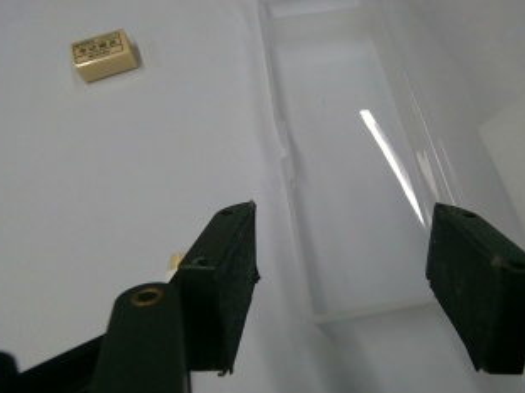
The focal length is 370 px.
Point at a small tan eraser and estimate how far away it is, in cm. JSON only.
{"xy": [102, 54], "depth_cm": 21.2}
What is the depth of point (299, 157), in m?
0.194
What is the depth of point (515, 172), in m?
0.139
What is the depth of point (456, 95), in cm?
20.9
